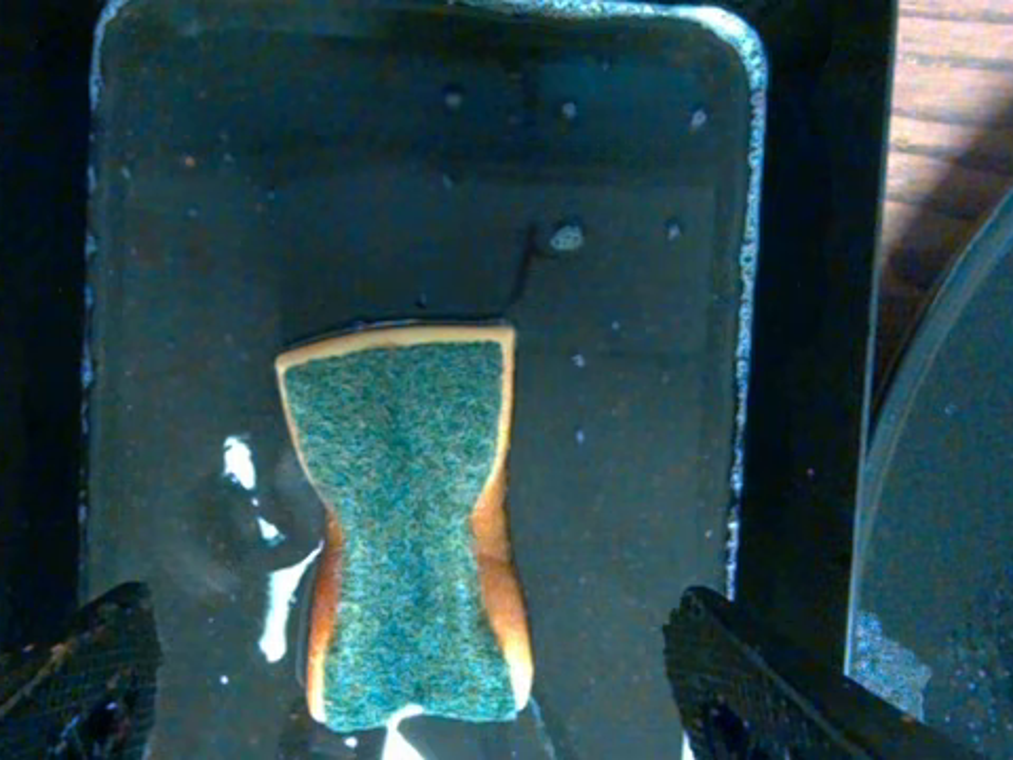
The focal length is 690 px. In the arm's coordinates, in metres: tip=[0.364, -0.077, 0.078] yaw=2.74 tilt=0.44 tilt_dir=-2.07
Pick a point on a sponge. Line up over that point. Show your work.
Sponge: pixel (397, 391)
Spot straight below the gripper: (399, 529)
Error right in the image: about 0.000 m
Error up in the image: about 0.030 m
Image right, in the arm's axes = (cos(yaw), sin(yaw)) = (cos(2.74), sin(2.74)) = (-0.920, 0.391)
Image up, in the arm's axes = (-sin(yaw), cos(yaw)) = (-0.391, -0.920)
Move = error right * image right + error up * image up = 0.000 * (-0.920, 0.391) + 0.030 * (-0.391, -0.920) = (-0.012, -0.028) m
Target = tip + move = (0.364, -0.077) + (-0.012, -0.028) = (0.352, -0.105) m
Distance to move = sqrt((-0.012)^2 + (-0.028)^2) = 0.030 m
Lined up before the move (within 0.02 m)? 0.030 >= 0.02, so no
